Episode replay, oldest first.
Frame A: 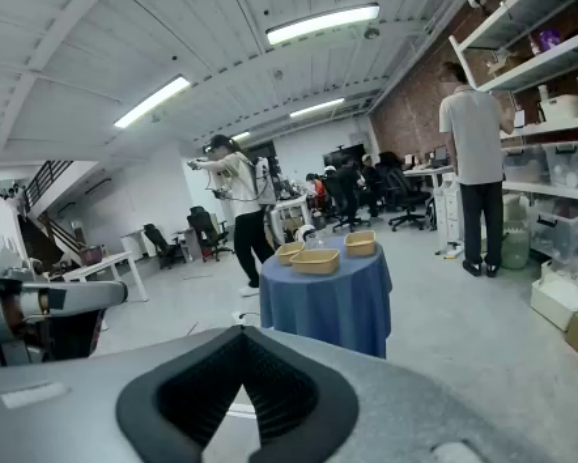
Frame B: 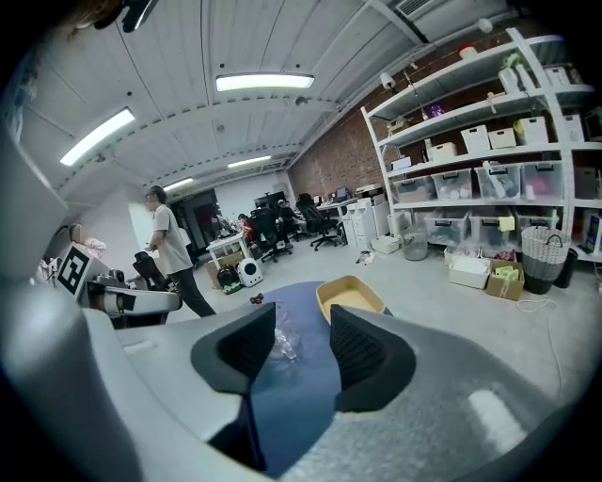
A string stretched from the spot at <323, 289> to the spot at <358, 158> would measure two hundred ninety-five centimetres.
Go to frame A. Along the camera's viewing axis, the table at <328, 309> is sixty-two centimetres out.
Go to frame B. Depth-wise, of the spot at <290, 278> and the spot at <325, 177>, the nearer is the spot at <290, 278>.
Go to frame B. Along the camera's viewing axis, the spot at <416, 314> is seventy-nine centimetres out.
